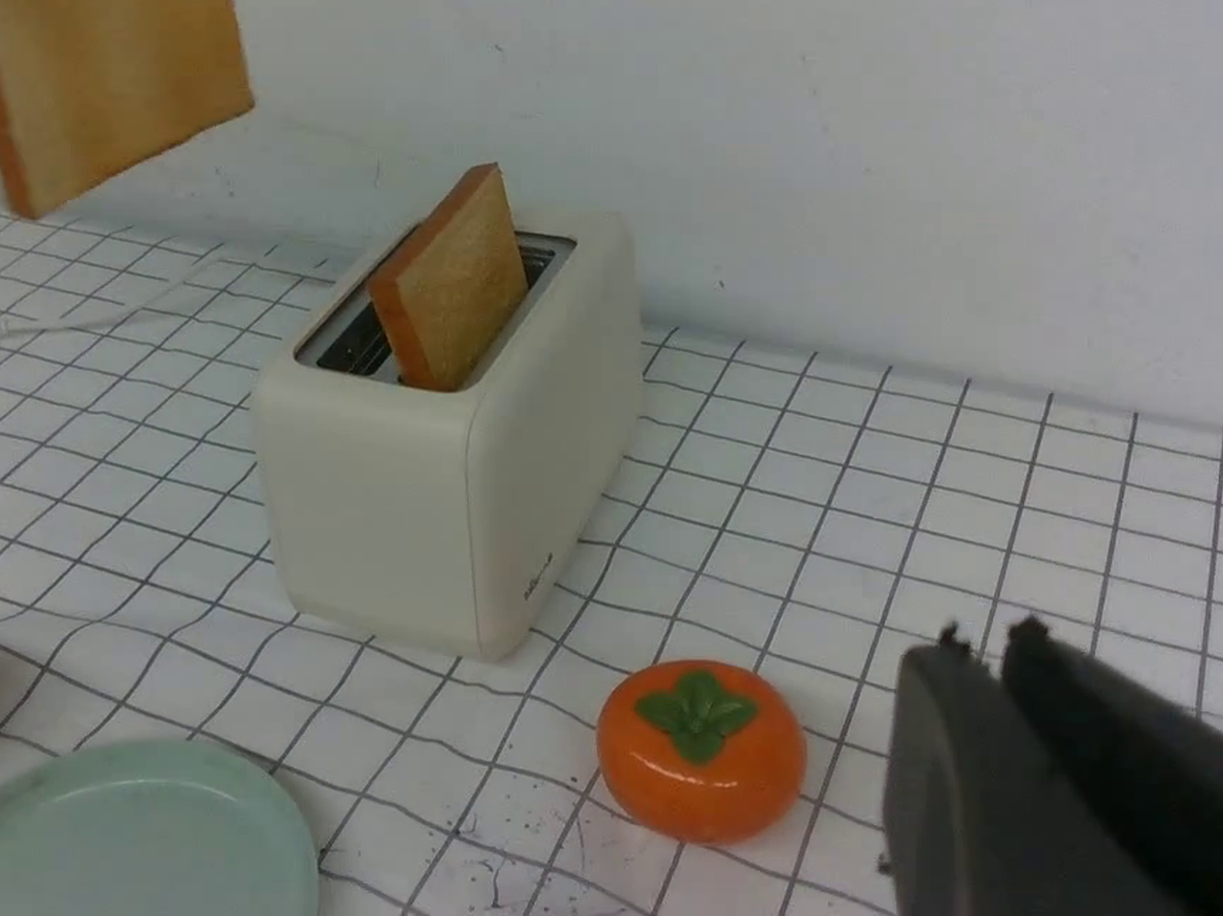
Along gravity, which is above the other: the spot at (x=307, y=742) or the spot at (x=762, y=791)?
spot at (x=762, y=791)
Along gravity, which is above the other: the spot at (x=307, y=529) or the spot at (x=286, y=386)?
spot at (x=286, y=386)
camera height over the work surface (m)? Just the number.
0.482
